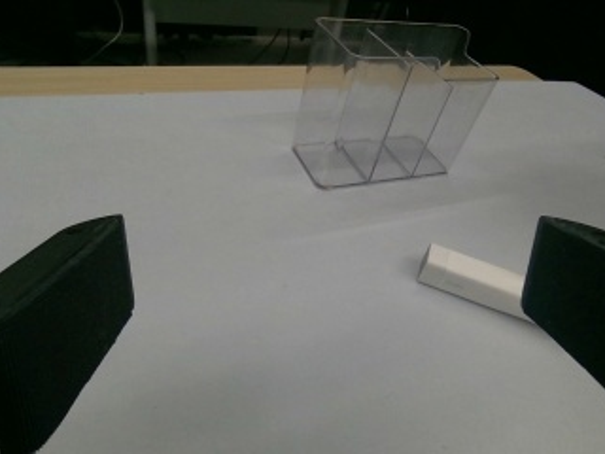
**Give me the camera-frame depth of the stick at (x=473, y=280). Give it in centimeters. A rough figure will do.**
It's about 25 cm away.

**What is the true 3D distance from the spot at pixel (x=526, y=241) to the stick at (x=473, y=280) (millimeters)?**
I get 93 mm.

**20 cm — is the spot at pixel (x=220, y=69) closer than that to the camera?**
no

